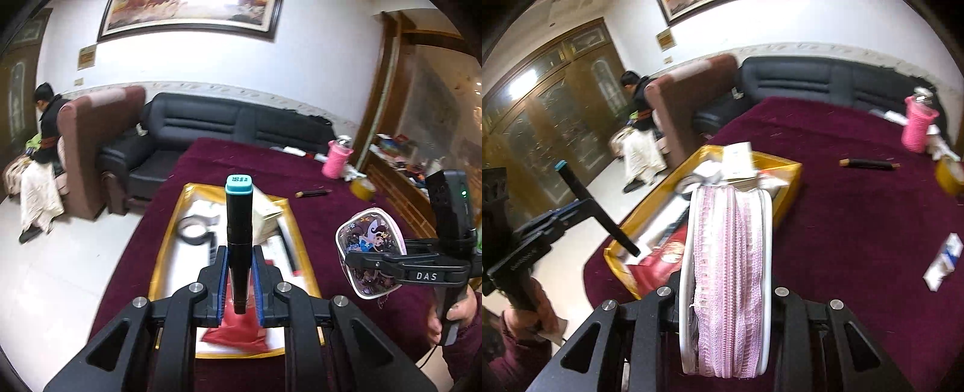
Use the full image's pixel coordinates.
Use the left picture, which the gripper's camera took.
Report the point-to-point distance between the small box at (267, 222) and the black marker at (238, 238).
Answer:
21.0 centimeters
Report the point-to-point distance between the desk at (247, 163) and the pink bottle at (336, 161).
Answer:
35.4 centimeters
Report the point-to-point distance between the gold tray at (169, 235) and the red packet at (238, 332).
Answer:
17.0 centimeters
In the real world, how wide is the black marker at (238, 238)?
Answer:
1.5 centimeters
